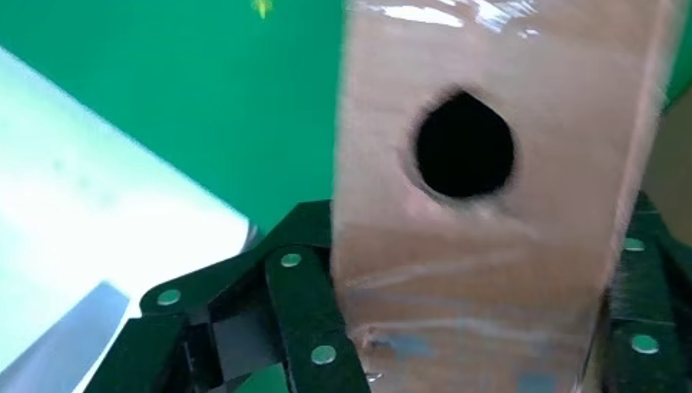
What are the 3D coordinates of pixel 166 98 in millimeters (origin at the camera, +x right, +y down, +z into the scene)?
(-106, -60, 394)

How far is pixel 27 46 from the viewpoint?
398 mm

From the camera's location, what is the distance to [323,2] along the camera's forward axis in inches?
13.52

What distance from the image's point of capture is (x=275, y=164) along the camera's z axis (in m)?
0.398

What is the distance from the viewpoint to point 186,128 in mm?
400

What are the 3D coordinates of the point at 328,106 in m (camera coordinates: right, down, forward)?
(-0.009, -0.053, 0.371)

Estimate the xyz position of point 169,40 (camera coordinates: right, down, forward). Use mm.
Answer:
(-100, -91, 376)

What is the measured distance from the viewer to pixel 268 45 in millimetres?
362

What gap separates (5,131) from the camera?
451 millimetres

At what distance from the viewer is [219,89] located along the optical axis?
1.259ft

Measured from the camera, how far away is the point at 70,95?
1.337ft

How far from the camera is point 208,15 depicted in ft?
1.190
